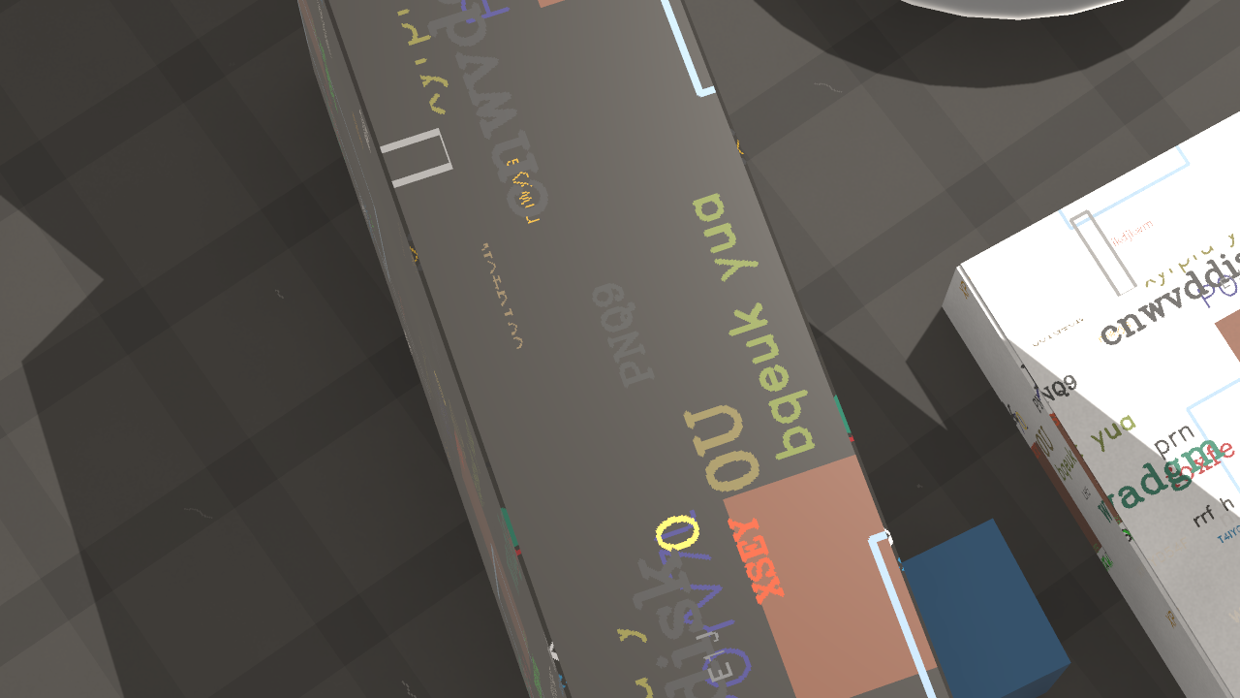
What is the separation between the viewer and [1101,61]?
0.71 m

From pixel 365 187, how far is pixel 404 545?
0.09 metres

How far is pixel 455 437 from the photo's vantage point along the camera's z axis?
600 millimetres

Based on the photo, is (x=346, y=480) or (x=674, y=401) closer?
(x=674, y=401)

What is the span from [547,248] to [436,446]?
0.515ft

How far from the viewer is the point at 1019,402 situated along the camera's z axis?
67.0 centimetres

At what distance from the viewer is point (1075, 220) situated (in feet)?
2.18

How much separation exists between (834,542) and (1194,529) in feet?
0.51

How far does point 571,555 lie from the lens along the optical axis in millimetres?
514

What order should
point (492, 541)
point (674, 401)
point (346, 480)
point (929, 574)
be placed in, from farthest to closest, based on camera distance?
point (346, 480), point (929, 574), point (492, 541), point (674, 401)

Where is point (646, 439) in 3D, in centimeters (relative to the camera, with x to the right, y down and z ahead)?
(0.5, 1.6, 52.0)

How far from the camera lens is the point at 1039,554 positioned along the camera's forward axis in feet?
2.21

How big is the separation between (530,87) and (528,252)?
0.03m

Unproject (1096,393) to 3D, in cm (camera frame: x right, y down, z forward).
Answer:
(10.5, 1.0, 65.3)

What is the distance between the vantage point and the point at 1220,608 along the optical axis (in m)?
0.64

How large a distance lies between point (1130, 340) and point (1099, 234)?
2.6cm

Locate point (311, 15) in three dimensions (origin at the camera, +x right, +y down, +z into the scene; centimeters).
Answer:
(-6.4, -6.9, 61.7)

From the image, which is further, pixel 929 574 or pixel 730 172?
pixel 929 574

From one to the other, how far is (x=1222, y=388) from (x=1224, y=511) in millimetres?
28

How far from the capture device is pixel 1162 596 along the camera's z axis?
0.64 meters

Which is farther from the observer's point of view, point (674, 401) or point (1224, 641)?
point (1224, 641)

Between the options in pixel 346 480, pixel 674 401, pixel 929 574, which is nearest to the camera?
pixel 674 401

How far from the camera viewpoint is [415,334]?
2.068 feet
